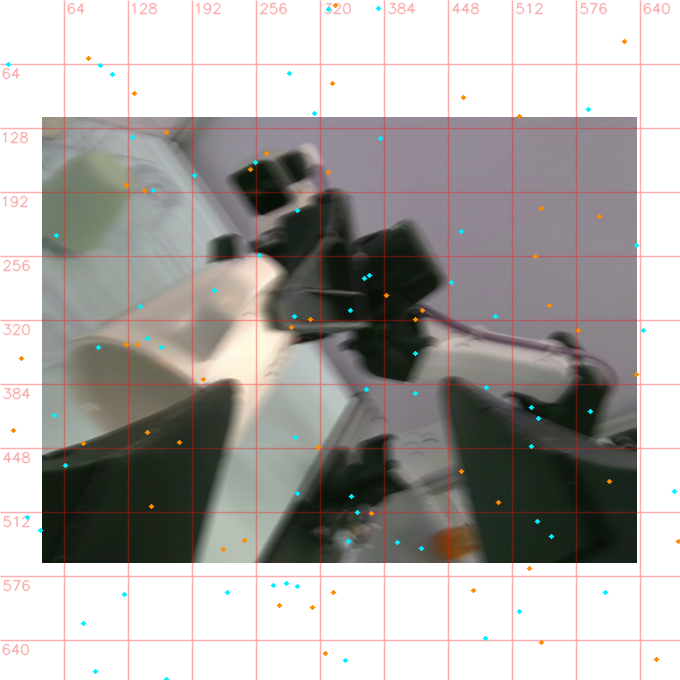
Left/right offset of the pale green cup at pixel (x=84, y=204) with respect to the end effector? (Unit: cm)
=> About 28.1cm left.
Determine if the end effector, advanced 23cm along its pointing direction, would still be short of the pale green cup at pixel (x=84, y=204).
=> Yes
